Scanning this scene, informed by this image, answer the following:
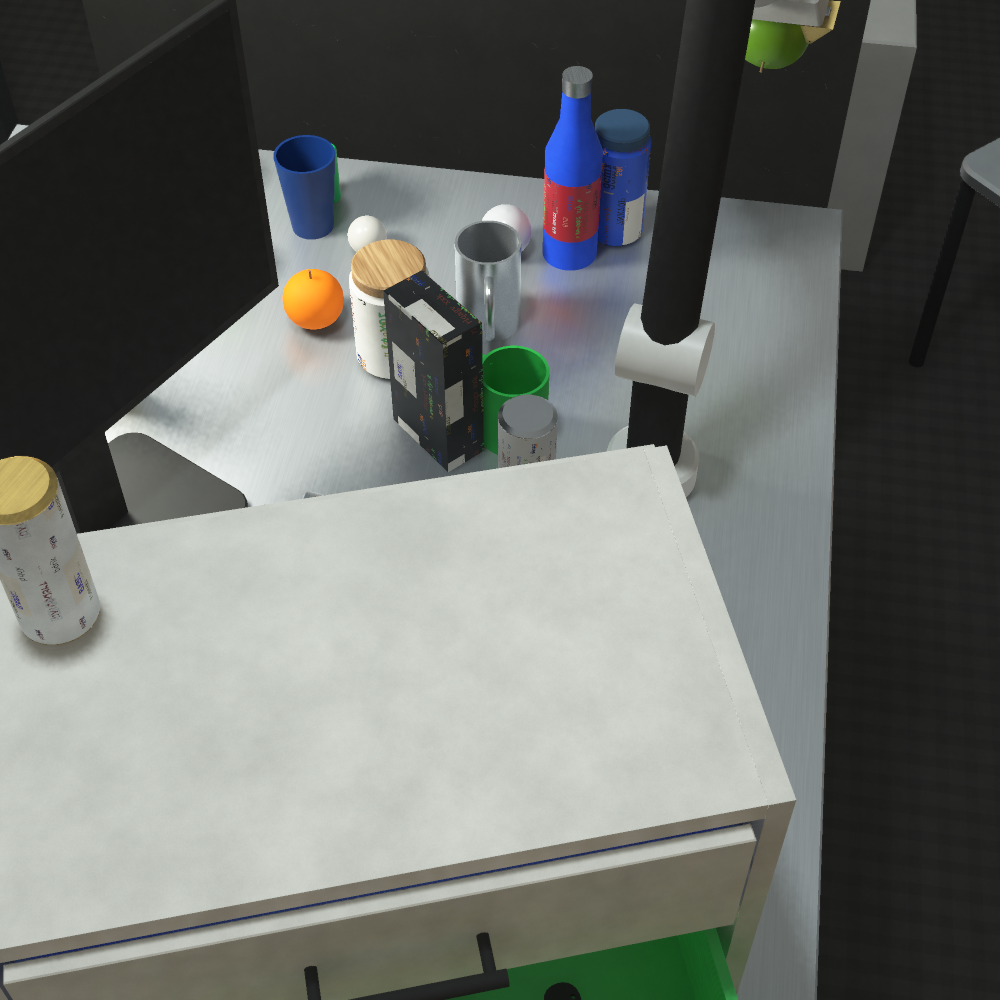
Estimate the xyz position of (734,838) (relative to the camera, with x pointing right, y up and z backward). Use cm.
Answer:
(14.3, -20.6, -93.3)

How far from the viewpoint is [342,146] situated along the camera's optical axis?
213.0 centimetres

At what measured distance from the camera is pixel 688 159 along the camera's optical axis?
121.1 centimetres

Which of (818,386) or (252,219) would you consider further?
(818,386)

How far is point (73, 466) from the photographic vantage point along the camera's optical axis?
134.7cm

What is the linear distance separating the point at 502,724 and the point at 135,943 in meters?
0.254

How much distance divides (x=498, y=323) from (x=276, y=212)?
0.328 m

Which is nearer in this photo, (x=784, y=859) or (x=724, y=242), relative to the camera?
(x=784, y=859)

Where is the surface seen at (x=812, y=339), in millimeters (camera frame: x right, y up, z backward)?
(328, 169, -1609)

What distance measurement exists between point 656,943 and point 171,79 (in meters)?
0.770

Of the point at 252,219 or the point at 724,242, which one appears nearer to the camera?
the point at 252,219

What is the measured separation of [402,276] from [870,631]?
4.244 feet

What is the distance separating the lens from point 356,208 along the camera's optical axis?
5.723ft

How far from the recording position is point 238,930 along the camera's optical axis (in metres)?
0.896

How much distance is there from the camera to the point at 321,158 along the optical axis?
168.2cm

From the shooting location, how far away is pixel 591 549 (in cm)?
105.1

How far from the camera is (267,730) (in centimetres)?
96.0
